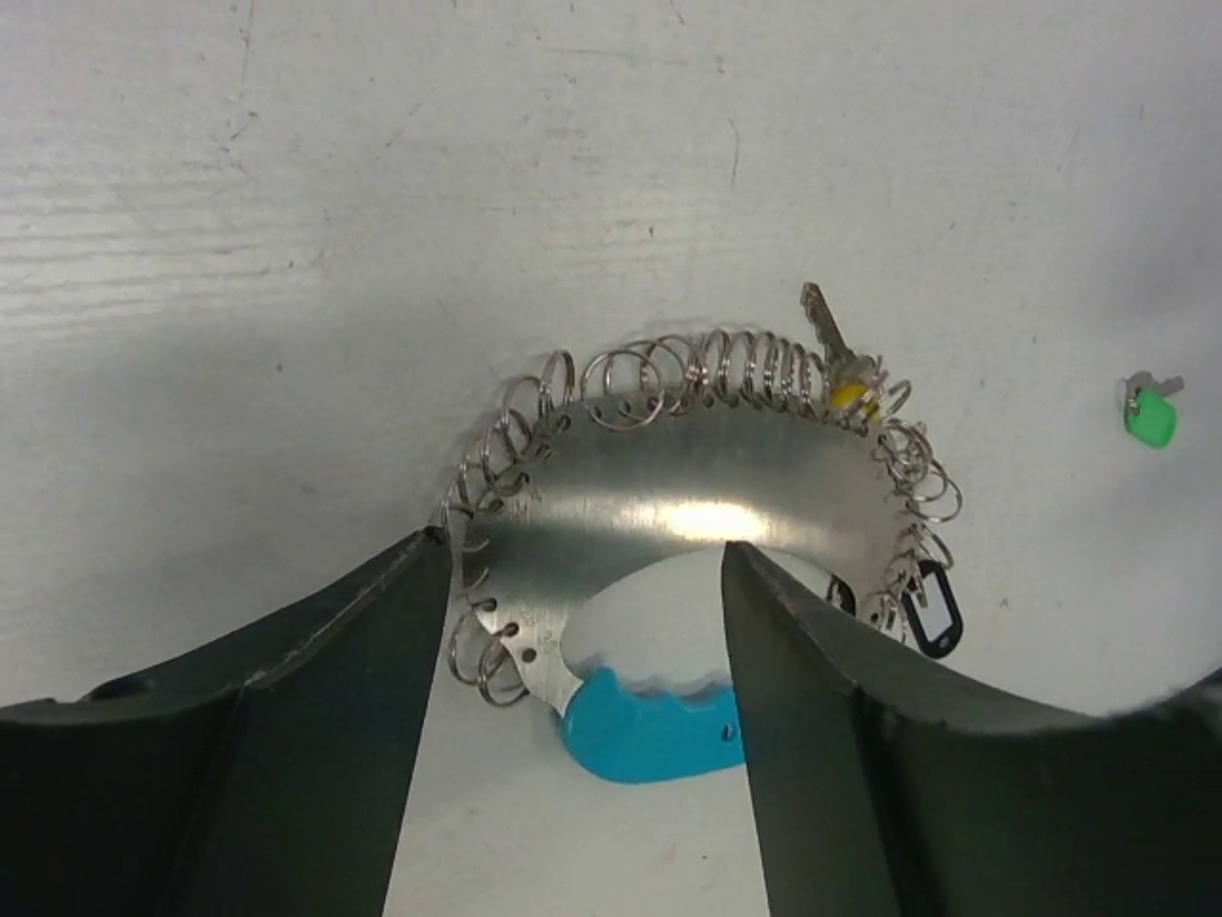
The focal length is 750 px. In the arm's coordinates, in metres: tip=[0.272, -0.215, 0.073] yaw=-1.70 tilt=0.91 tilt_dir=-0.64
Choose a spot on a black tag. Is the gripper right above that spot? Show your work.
Black tag: pixel (936, 625)
Where the gripper would land: (479, 510)
Gap right in the picture ≈ 0.195 m
Gap up in the picture ≈ -0.065 m
Picture right, in the arm's axes = (cos(yaw), sin(yaw)) = (cos(-1.70), sin(-1.70)) = (-0.129, -0.992)
Picture up, in the arm's axes = (-sin(yaw), cos(yaw)) = (0.992, -0.129)
Move = gap right × picture right + gap up × picture up = 0.195 × (-0.129, -0.992) + (-0.065) × (0.992, -0.129) = (-0.090, -0.185) m
New position = tip + move = (0.272, -0.215) + (-0.090, -0.185) = (0.182, -0.400) m
Distance to move = √((-0.090)² + (-0.185)²) = 0.206 m
Lined up (within 0.02 m)? 0.206 ≥ 0.02, so no
